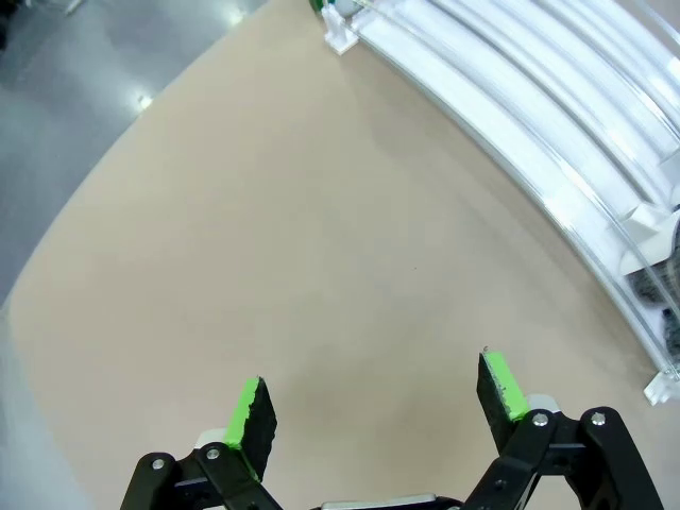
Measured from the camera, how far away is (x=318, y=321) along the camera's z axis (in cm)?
25.6

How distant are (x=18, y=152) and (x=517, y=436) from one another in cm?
254.5

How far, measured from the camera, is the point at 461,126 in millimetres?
248

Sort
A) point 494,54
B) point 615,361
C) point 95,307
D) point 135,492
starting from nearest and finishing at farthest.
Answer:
point 135,492 < point 615,361 < point 494,54 < point 95,307

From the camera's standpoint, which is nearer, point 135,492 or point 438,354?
point 135,492

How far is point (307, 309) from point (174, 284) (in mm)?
111

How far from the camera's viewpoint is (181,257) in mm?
285

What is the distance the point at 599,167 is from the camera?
0.718 feet

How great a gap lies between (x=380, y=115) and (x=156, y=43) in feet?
5.75

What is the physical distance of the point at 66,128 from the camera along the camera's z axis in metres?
1.53

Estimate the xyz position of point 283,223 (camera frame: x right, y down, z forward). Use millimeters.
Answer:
(-39, -25, 269)

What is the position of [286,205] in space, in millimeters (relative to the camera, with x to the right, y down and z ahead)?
(-37, -38, 270)

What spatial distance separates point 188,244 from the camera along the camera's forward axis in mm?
284

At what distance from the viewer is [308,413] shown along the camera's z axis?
0.25 meters

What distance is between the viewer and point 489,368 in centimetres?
12.0

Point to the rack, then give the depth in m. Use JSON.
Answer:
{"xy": [553, 139], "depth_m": 0.228}

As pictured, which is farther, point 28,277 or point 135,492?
point 28,277

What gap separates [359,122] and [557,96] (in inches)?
5.85
